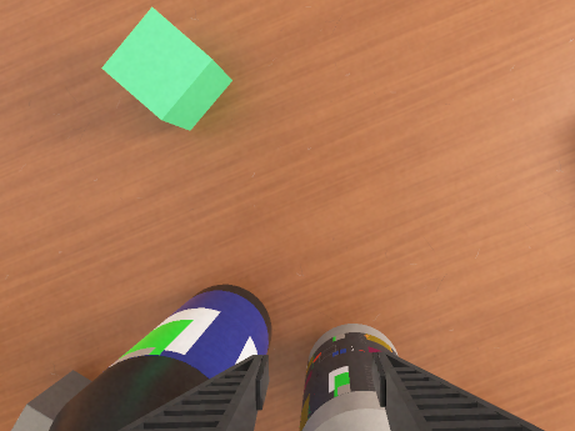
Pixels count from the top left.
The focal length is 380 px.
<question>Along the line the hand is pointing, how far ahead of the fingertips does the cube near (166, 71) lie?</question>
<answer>0.089 meters</answer>
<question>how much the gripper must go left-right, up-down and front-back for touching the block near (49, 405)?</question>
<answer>0.159 meters left; 0.072 meters down; 0.104 meters forward</answer>
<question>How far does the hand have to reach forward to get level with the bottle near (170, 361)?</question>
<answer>0.026 meters</answer>
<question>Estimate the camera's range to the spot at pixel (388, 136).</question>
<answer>0.250 meters</answer>
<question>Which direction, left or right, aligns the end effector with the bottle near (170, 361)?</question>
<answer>left</answer>
